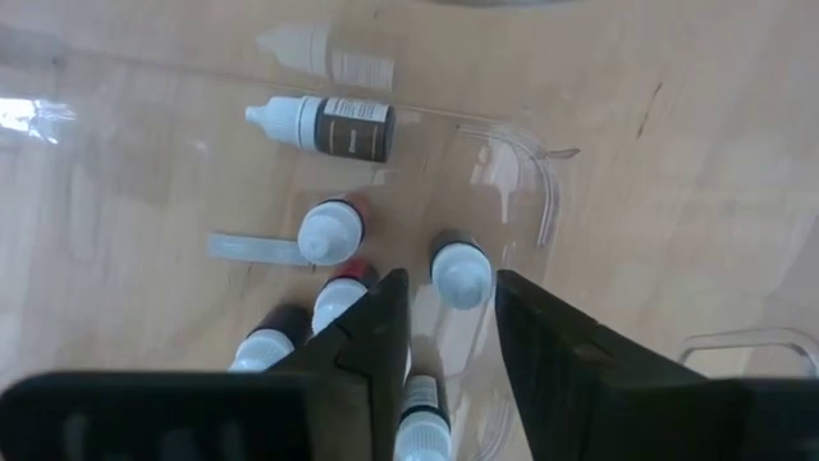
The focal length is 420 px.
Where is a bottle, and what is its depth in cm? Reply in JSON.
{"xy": [342, 127], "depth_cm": 12.8}
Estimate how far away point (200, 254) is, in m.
0.155
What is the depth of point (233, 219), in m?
0.153
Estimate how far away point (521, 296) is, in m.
0.089
